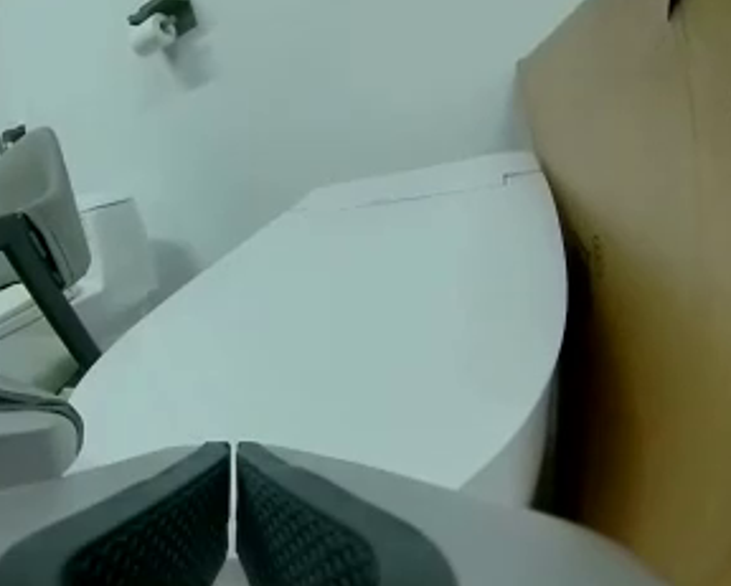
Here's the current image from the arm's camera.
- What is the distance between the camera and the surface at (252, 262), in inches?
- 17.6 in.
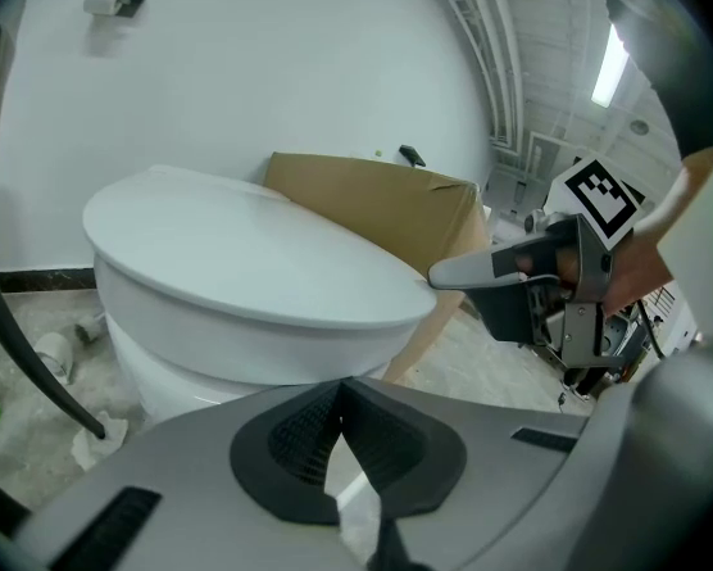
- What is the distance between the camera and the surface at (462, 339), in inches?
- 56.8 in.
